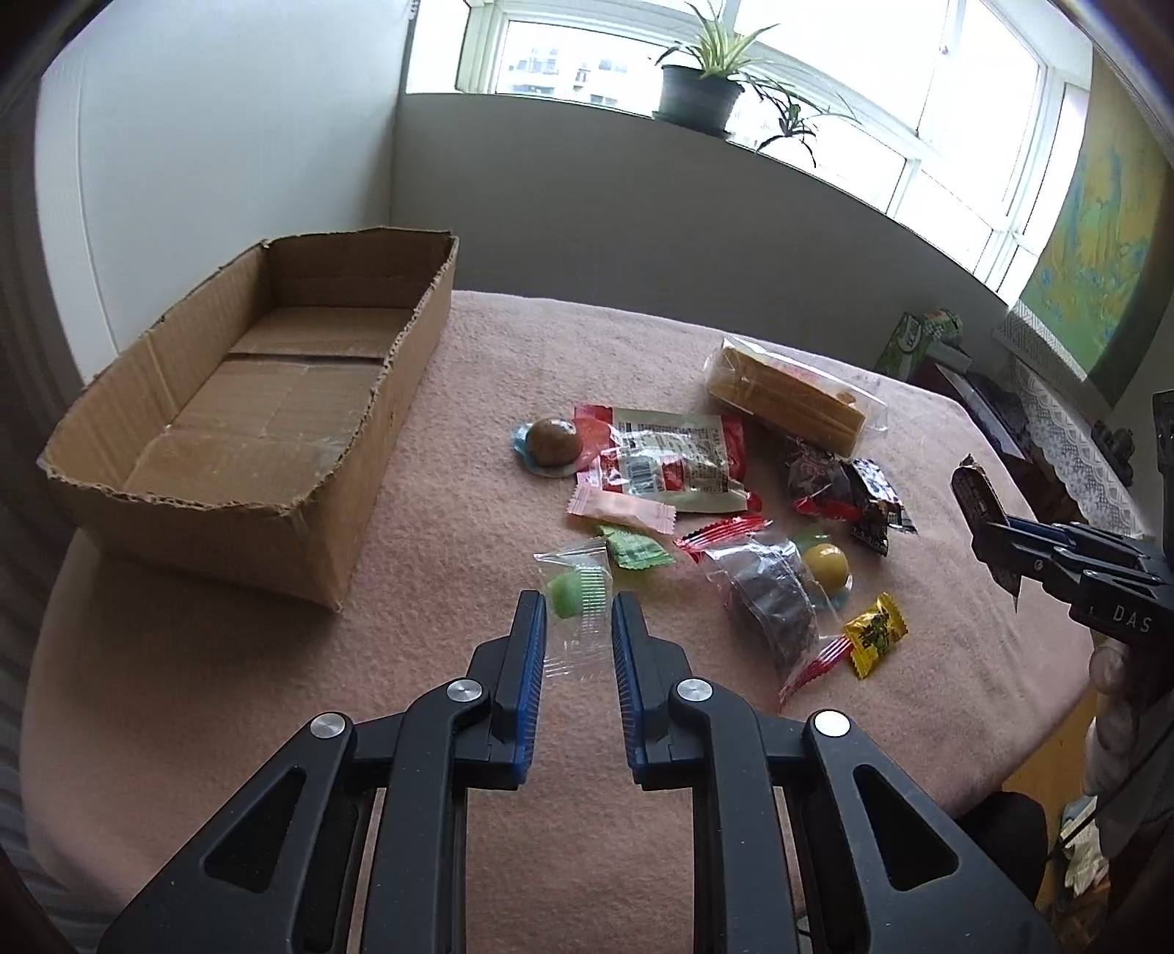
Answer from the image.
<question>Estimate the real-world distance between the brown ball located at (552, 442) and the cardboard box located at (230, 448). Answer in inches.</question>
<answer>about 6.9 inches</answer>
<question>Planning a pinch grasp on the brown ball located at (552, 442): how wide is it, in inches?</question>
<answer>about 1.1 inches</answer>
